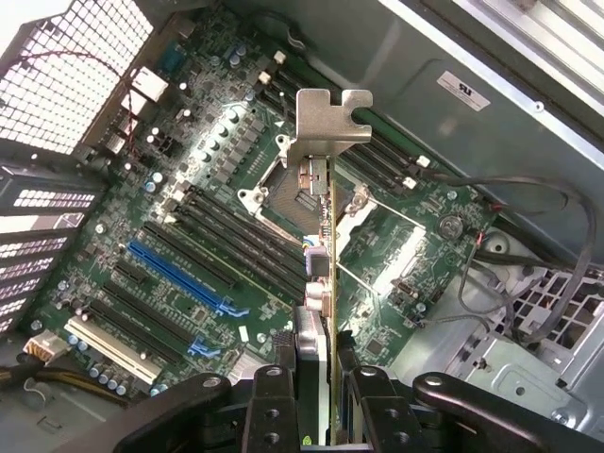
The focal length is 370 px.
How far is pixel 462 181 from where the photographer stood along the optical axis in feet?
0.91

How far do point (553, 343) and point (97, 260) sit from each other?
0.36 metres

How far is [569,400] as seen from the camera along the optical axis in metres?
0.25

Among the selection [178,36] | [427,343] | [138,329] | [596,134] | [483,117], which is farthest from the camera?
[427,343]

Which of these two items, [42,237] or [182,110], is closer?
[42,237]

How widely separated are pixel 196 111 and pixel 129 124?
0.06m

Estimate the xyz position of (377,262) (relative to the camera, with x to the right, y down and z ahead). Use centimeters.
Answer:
(6.6, 2.7, 32.0)

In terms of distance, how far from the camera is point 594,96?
0.35 metres

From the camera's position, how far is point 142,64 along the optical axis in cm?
28.0

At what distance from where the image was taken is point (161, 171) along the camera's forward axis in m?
0.31

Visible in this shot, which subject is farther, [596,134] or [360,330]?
[360,330]

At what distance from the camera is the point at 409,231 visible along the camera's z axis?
0.32 metres

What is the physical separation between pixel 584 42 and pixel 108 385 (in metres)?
0.53

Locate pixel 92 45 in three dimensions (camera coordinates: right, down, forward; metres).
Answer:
(-0.128, -0.114, 0.225)

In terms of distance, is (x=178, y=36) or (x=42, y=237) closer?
(x=42, y=237)

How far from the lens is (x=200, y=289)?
310mm

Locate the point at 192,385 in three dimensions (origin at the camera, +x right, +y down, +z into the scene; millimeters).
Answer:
(-30, 42, 101)

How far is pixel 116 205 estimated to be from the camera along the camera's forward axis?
1.022 feet

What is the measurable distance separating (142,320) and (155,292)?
0.03 m

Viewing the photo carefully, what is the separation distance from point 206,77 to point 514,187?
0.26m

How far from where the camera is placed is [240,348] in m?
0.32

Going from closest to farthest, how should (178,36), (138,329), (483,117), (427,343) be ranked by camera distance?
1. (483,117)
2. (178,36)
3. (138,329)
4. (427,343)

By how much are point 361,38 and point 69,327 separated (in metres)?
0.31
